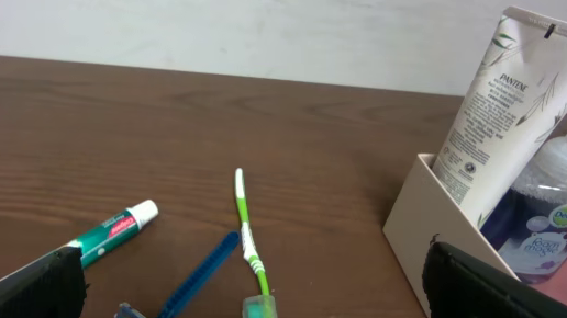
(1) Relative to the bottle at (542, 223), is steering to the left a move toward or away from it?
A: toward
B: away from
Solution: B
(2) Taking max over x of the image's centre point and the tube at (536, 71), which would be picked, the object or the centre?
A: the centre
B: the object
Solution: B
